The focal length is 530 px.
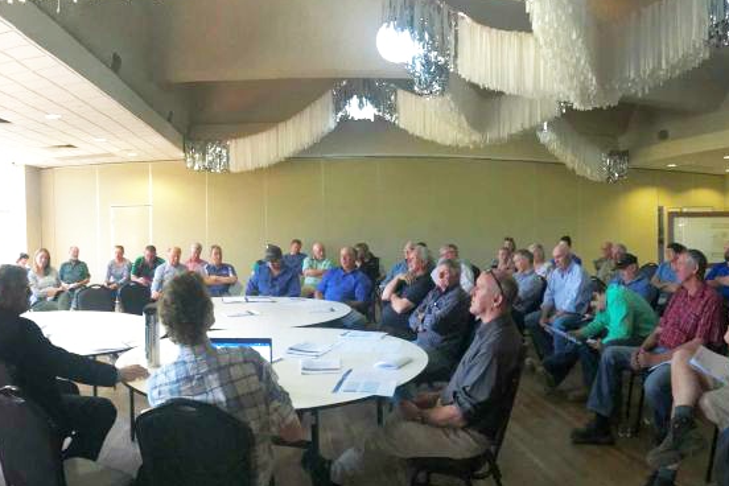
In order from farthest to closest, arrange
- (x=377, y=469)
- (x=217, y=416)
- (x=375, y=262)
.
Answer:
(x=375, y=262) > (x=377, y=469) > (x=217, y=416)

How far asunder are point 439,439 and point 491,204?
8982mm

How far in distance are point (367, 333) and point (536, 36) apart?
90.1 inches

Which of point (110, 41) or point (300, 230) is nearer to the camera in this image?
point (110, 41)

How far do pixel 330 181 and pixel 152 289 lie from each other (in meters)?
4.18

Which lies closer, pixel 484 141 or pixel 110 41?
pixel 110 41

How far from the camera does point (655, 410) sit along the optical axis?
3261 mm

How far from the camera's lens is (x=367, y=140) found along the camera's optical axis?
10376mm

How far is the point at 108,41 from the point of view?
19.3 feet

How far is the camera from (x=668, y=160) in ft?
33.7

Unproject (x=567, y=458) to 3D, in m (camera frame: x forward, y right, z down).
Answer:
(3.45, 1.34, 1.42)

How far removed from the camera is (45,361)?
2672mm

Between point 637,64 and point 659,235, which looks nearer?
point 637,64

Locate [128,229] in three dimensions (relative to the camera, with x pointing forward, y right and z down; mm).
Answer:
(10786, -4684, -273)

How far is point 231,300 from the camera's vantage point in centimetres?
589

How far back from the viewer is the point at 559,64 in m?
3.72

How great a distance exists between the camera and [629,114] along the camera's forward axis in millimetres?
10975

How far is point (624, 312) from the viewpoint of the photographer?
4.03 meters

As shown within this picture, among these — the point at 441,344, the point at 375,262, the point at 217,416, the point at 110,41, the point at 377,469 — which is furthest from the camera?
the point at 375,262

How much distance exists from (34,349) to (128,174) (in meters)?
8.84

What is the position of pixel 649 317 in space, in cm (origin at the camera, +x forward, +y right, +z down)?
(411, 224, 59)

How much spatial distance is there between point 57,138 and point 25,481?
273 inches

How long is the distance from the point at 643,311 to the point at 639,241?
28.8 ft
